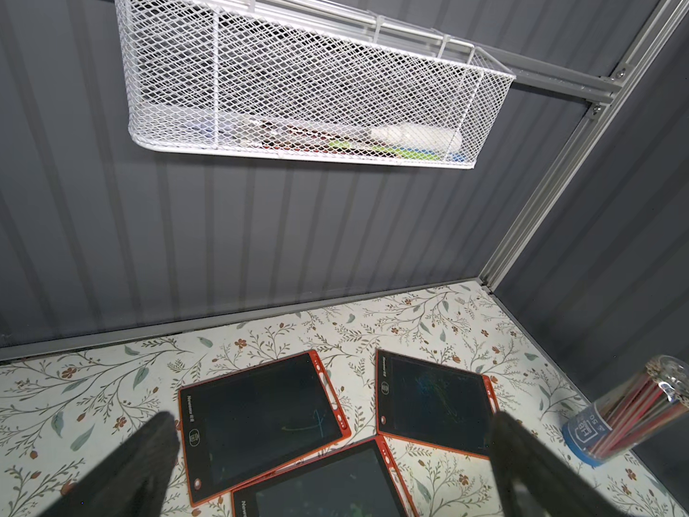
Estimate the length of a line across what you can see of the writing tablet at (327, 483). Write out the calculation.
True size ≈ 20.7 cm
Edge pixels: (251, 483), (404, 483)
Apparent size = 404 - 251 = 153 px
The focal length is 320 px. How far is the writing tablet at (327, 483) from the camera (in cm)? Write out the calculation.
Depth = focal length · true size / apparent size = 320 · 20.7 / 153 = 43.3 cm
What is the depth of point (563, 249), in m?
0.70
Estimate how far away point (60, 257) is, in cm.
42.7
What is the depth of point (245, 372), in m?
0.50
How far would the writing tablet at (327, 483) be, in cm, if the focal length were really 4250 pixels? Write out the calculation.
Depth = focal length · true size / apparent size = 4250 · 20.7 / 153 = 575.0 cm
